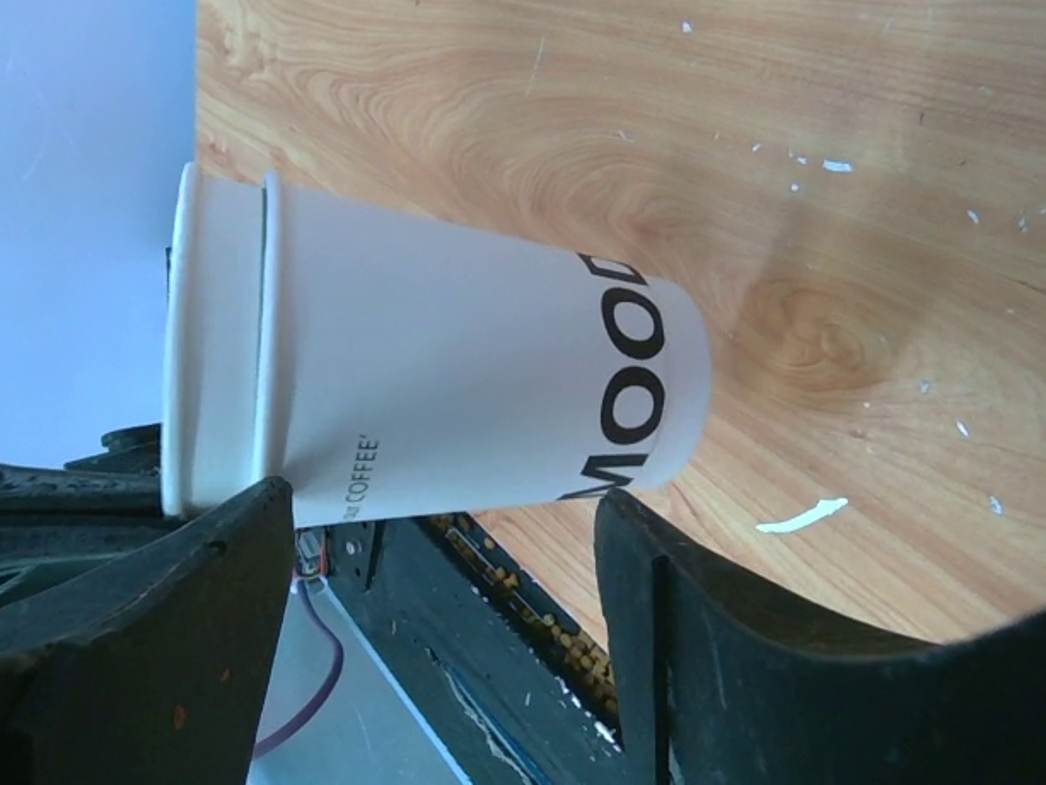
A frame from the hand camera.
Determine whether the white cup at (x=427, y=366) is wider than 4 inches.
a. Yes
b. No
b

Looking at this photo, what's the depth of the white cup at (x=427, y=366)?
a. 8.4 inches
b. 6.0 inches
b

